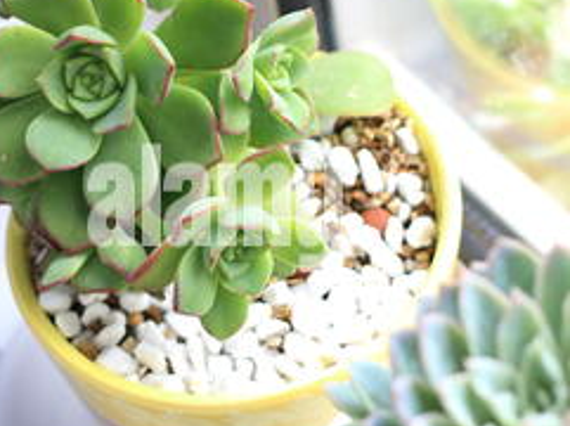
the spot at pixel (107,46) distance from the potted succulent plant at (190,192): 0.048 m.
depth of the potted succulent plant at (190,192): 0.562 m.
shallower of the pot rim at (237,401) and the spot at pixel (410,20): The pot rim at (237,401).
